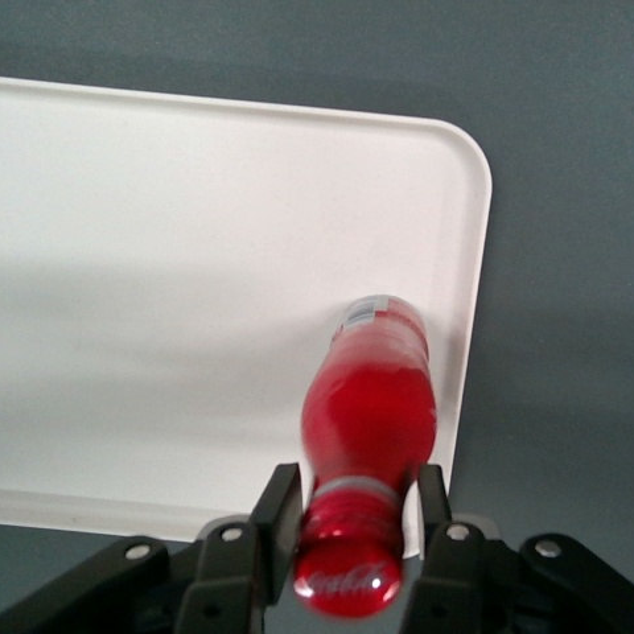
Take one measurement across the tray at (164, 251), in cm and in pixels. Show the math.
Real span: about 27.3 cm
Edge pixels: (183, 539), (226, 100)
Apparent span = sqrt((226 - 183)^2 + (539 - 100)^2) = 441 px
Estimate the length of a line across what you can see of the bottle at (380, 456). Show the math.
Real span: about 3.8 cm
Edge pixels: (306, 453), (426, 459)
Apparent span = sqrt((426 - 306)^2 + (459 - 453)^2) = 120 px
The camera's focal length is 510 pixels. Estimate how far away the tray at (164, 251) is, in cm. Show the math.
Distance = focal length * real span / apparent span = 510 * 27.3 / 441 = 31.6 cm
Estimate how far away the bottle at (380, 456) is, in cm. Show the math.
Distance = focal length * real span / apparent span = 510 * 3.8 / 120 = 16.1 cm
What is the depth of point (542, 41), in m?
0.262
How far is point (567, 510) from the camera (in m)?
0.332
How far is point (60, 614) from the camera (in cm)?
8.7
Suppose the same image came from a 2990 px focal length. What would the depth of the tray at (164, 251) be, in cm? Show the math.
Distance = focal length * real span / apparent span = 2990 * 27.3 / 441 = 185.1 cm
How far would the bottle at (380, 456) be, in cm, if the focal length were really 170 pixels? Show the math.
Distance = focal length * real span / apparent span = 170 * 3.8 / 120 = 5.4 cm
